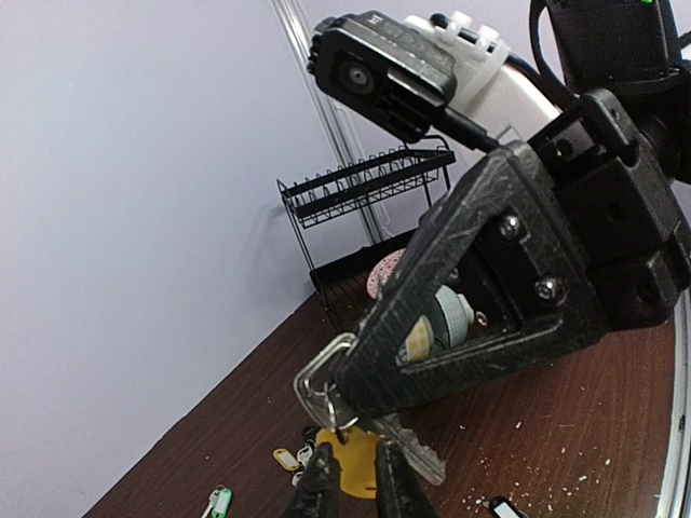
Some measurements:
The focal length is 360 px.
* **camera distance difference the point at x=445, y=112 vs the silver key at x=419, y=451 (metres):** 0.02
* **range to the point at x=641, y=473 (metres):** 0.25
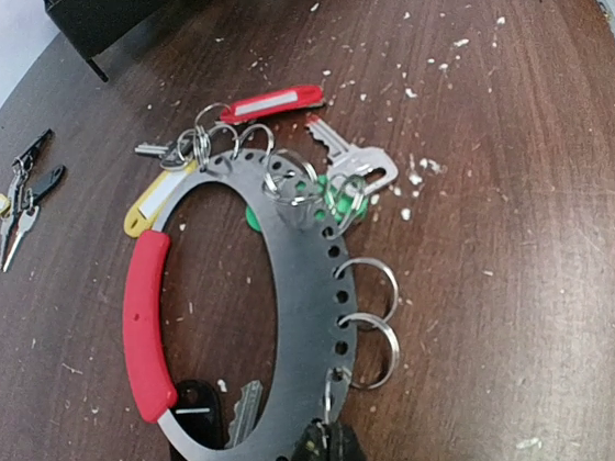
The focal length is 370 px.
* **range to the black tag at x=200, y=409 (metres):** 0.12
